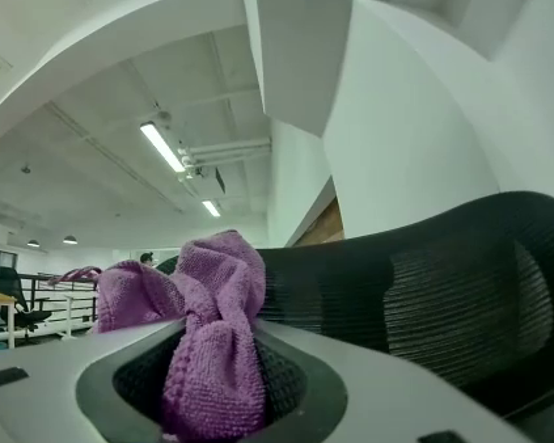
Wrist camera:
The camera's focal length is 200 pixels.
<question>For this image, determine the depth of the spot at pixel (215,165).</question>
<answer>Depth: 3.2 metres.</answer>
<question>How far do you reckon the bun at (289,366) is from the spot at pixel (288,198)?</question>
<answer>I can't spot any bun.</answer>
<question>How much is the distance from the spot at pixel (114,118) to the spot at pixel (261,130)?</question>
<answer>It comes to 2.1 metres.</answer>
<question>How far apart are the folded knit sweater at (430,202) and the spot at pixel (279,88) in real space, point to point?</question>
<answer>I don't see any folded knit sweater in this image.</answer>
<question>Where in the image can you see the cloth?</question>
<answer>(214,353)</answer>
